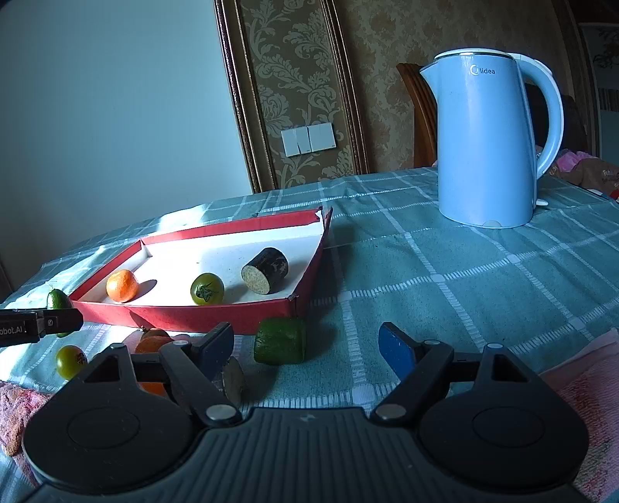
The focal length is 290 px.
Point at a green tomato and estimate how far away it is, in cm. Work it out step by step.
Pixel: (207, 287)
Opposite edges: (190, 289), (224, 289)
Size in pixels = 224 − 190 = 34 px
Physical size ≈ 3.2 cm
Distance = focal length × physical size ÷ size in pixels = 290 × 3.2 ÷ 34 = 27.3 cm
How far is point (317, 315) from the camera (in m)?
0.23
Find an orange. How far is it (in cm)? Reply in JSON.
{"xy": [121, 285], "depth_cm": 29.4}
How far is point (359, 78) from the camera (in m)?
0.90
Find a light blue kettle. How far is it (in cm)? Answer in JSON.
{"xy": [491, 170], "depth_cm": 28.9}
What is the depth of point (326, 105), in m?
0.86
